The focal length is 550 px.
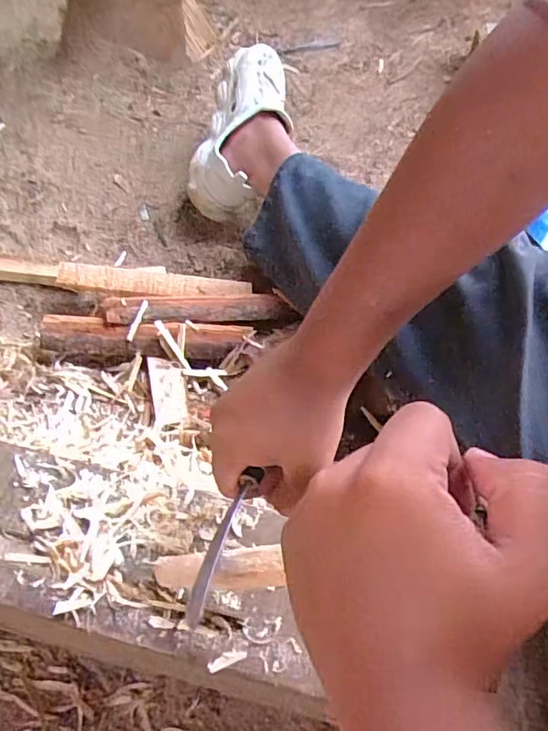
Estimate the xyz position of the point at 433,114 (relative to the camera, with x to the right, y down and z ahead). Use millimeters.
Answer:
(84, -132, 289)

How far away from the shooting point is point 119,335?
0.628m

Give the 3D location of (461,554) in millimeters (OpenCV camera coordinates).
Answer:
(63, 63, 184)

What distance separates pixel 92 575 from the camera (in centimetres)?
39.1

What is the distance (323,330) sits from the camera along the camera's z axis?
1.093ft

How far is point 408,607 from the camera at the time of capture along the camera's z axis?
0.186 metres

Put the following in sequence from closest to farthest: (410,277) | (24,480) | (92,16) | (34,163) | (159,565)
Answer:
(410,277), (159,565), (24,480), (34,163), (92,16)

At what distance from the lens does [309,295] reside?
0.644m

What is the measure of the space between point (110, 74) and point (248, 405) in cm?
85.6

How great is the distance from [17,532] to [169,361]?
0.260 m

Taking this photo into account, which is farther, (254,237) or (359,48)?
(359,48)

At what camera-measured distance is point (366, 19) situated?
1.102 metres

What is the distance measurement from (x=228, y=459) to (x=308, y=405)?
0.213ft

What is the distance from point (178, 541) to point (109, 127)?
2.441 ft

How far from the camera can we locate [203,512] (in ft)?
1.404

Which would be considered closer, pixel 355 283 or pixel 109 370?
pixel 355 283

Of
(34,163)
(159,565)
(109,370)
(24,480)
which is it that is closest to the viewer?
(159,565)

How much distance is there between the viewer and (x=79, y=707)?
454 mm

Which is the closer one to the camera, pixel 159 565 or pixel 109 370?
pixel 159 565

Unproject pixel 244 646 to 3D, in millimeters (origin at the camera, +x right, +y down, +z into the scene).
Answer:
(-20, 190, 370)

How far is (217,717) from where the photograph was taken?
45.3 cm

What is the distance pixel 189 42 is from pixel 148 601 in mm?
962

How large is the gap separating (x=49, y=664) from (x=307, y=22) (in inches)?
46.35
